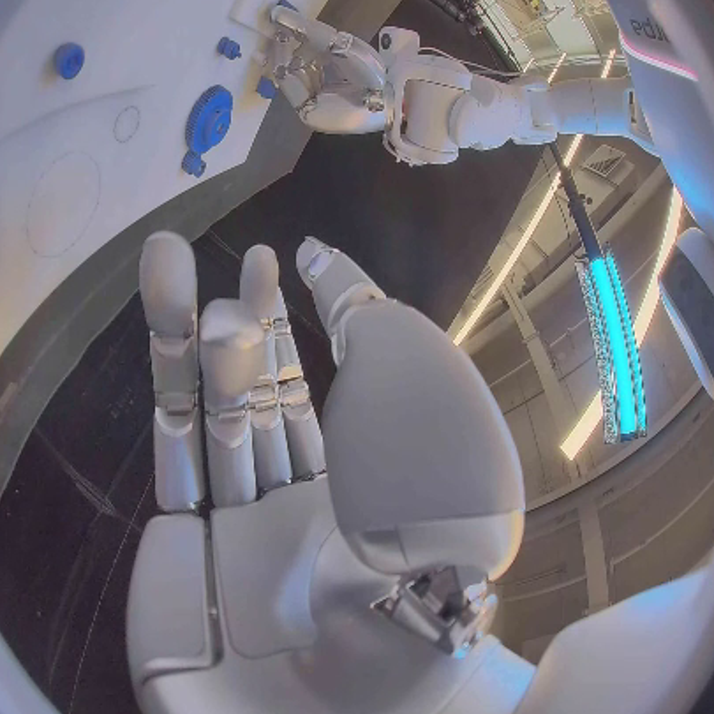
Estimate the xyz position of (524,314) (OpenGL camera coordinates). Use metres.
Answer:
(1.766, 0.325, -2.155)

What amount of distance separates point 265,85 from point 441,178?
1.08 m

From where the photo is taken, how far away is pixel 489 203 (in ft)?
3.73

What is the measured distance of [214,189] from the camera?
28.8cm

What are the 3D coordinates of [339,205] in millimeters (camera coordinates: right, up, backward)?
(-74, 565, -1015)

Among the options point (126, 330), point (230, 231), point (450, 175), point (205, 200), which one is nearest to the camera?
point (205, 200)

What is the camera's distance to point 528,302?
2377mm

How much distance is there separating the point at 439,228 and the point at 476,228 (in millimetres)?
253

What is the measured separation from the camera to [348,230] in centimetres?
108.2

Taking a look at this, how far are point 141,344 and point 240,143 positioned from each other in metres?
0.68

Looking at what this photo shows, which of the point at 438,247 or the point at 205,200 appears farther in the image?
the point at 438,247

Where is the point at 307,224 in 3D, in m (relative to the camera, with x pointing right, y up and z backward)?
(-0.224, 0.492, -1.018)

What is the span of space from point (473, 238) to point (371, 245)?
61.7 centimetres

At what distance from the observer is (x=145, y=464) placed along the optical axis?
0.52 m

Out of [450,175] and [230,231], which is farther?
[450,175]

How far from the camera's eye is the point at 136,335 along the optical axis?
0.57m

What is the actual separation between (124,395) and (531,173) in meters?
2.13

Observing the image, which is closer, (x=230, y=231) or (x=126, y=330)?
(x=126, y=330)

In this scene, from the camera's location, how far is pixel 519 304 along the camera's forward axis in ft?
7.26

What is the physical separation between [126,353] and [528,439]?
3.22 m

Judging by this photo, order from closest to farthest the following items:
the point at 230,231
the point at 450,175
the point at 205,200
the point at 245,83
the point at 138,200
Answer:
1. the point at 138,200
2. the point at 245,83
3. the point at 205,200
4. the point at 230,231
5. the point at 450,175

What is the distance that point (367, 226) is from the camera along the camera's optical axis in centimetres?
109.0

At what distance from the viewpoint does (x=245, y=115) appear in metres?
0.23
